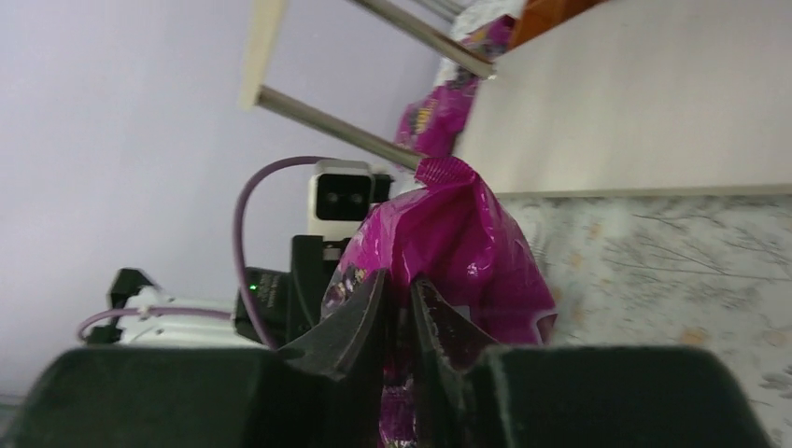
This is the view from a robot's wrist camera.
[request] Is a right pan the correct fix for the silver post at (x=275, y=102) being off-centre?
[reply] No.
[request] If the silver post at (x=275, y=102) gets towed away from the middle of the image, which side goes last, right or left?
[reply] Right.
